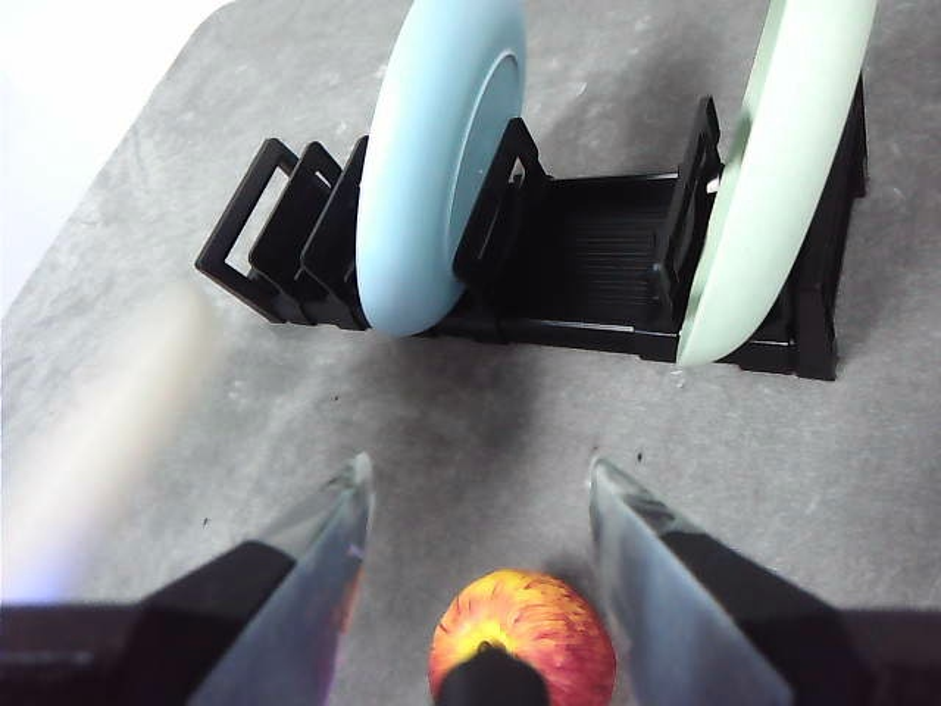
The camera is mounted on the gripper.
How far do the arm's fingertips sit from the plate at (456,74)?
Answer:
The gap between the jaw tips and the plate at (456,74) is about 199 mm.
how far in front of the tool tip is the apple, along the approach
Answer:
For the fingertips to be even with the apple, the arm must advance 87 mm.
Would a move to the left bring the gripper in line with the apple? Answer yes or no.
Answer:
no
How far should the fingers shift up or down, in the wrist frame, to be in line with the apple?
Answer:
To line the gripper up with the apple in its own frame, it must move 115 mm down.
